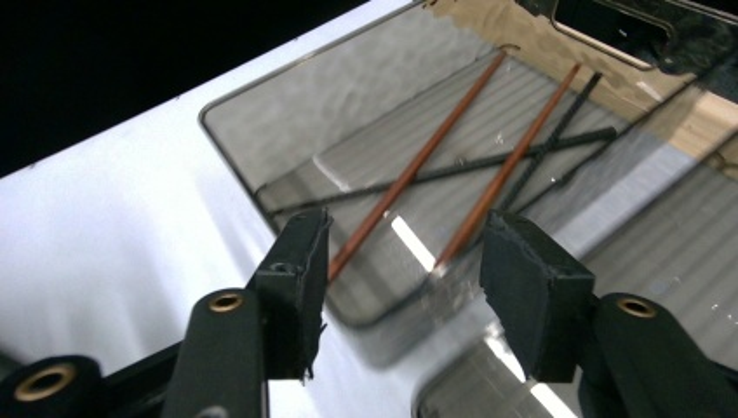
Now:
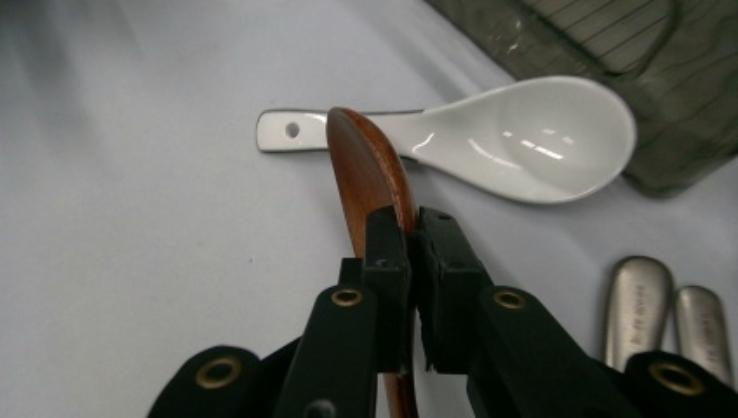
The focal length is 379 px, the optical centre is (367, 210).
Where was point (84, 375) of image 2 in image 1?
out of view
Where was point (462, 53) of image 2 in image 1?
out of view
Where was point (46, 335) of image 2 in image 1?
out of view
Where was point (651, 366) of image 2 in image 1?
on the gripper
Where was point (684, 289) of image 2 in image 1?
out of view
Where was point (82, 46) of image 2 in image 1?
out of view
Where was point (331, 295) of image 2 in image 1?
on the gripper
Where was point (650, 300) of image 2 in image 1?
out of view
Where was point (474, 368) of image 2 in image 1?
on the gripper
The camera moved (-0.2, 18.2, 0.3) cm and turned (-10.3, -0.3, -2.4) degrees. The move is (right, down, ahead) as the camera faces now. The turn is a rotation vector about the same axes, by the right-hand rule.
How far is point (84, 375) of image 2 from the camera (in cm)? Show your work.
In image 1: out of view, so can't triangulate
Depth: about 12.7 cm
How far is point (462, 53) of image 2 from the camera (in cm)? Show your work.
In image 1: out of view, so can't triangulate
Depth: about 16.6 cm
